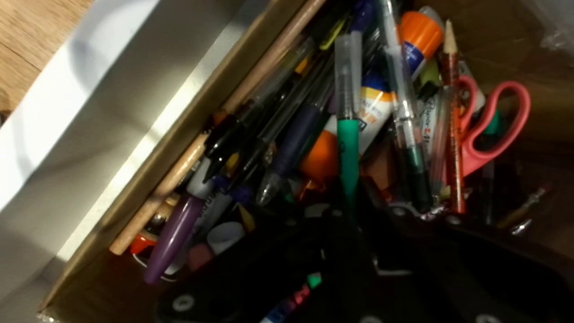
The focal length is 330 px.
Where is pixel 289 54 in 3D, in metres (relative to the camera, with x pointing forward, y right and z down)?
(0.164, 0.000, -0.054)

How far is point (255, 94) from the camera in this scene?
0.153 metres

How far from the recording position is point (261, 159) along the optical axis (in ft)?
0.523

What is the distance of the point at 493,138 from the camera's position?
200mm

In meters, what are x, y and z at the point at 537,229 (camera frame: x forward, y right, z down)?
(0.189, 0.142, 0.038)

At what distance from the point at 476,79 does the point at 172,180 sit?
7.49 inches

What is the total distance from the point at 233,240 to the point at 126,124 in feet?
0.273

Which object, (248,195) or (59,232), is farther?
(59,232)

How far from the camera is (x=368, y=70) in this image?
16.9 centimetres

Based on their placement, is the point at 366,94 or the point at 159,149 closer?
the point at 159,149

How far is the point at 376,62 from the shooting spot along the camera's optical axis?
0.168m

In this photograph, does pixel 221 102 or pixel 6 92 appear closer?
pixel 221 102

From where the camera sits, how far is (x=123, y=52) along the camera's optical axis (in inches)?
4.49

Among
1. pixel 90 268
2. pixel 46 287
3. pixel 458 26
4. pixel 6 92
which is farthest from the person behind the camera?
pixel 6 92

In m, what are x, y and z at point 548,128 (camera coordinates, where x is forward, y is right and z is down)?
(0.198, 0.155, -0.021)

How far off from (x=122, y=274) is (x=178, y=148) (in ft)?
0.246

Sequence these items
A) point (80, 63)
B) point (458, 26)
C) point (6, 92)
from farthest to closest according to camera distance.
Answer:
point (6, 92) > point (458, 26) > point (80, 63)

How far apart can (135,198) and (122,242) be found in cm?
3.7

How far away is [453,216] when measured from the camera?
4.78 inches

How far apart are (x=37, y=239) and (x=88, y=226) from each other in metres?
0.060

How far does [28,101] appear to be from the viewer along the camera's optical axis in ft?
0.359

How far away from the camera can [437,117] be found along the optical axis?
0.181m

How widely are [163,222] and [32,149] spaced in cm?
7.6
